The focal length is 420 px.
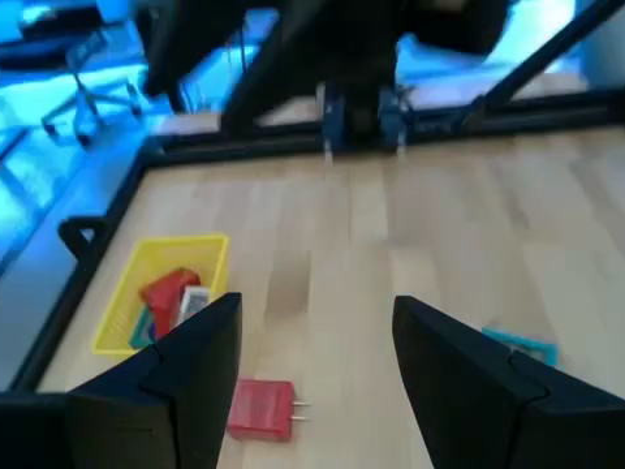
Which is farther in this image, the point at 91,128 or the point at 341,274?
the point at 91,128

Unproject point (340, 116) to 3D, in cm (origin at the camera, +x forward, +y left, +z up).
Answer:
(67.4, -4.3, 18.6)

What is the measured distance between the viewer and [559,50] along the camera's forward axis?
0.542 m

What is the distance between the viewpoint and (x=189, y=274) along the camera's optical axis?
0.483 metres

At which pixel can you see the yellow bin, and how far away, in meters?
(163,293), 0.454 meters

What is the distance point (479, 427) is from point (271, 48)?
142mm

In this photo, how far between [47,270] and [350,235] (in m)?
1.784

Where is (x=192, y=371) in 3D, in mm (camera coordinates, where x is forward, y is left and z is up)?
(64, 19, -21)

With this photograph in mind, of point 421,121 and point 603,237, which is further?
point 421,121

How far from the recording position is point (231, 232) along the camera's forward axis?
56.5 centimetres

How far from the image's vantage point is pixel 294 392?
15.57 inches

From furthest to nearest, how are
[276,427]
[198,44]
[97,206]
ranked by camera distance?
[97,206] > [276,427] > [198,44]

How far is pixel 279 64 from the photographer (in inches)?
6.30

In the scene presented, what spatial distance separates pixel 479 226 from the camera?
51.8cm

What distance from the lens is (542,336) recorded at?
1.344 feet

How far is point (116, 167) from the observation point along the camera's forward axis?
91.93 inches

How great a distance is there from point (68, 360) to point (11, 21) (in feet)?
6.887

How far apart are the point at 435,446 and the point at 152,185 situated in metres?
0.658
